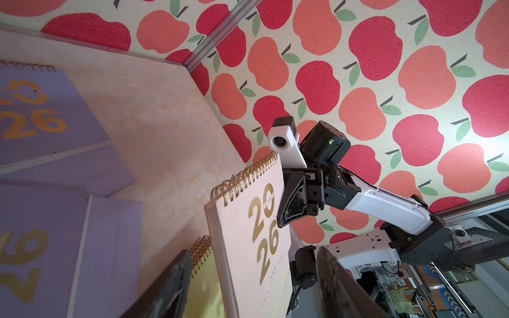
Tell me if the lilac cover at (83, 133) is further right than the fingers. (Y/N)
N
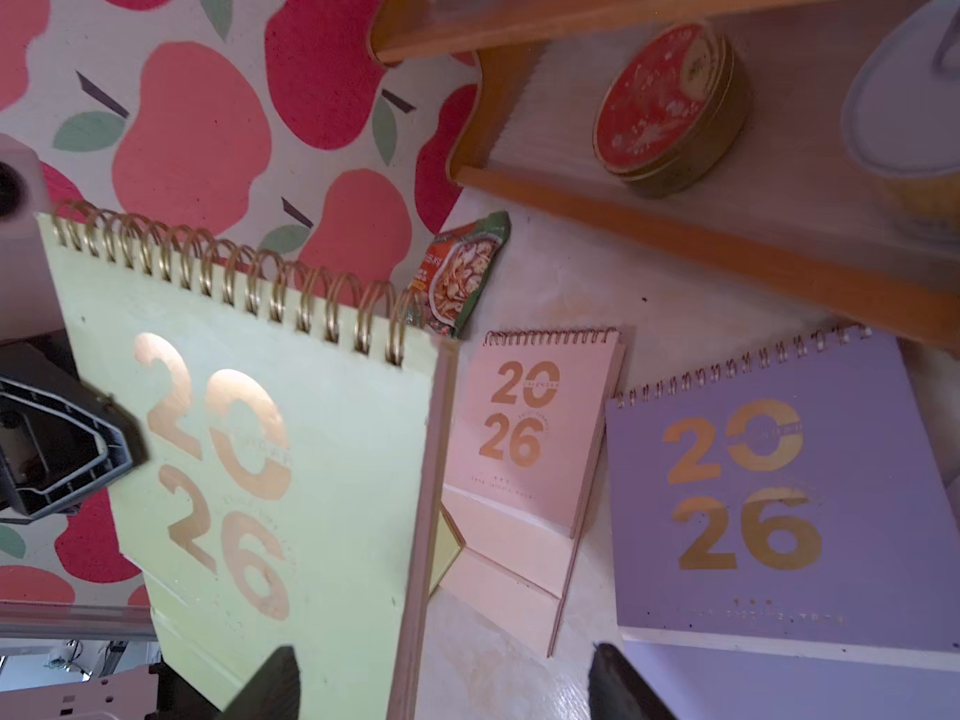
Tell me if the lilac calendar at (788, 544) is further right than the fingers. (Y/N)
Y
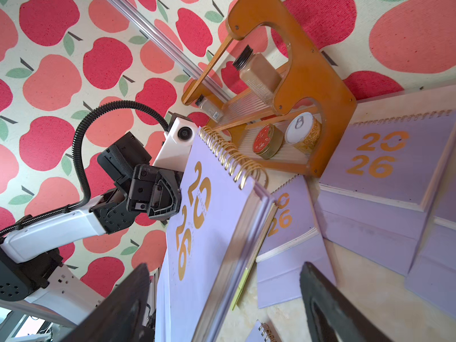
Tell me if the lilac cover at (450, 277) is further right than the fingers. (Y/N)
Y
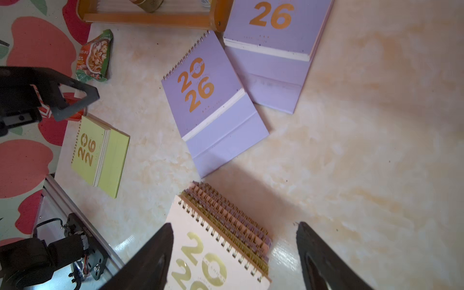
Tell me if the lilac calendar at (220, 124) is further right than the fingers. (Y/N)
N
